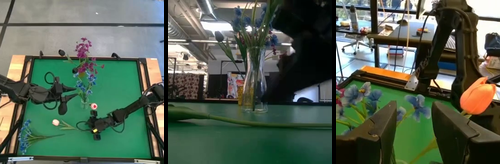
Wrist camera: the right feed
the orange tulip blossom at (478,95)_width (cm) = 3.1
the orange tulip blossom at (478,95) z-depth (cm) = 17.3
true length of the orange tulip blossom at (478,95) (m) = 0.045
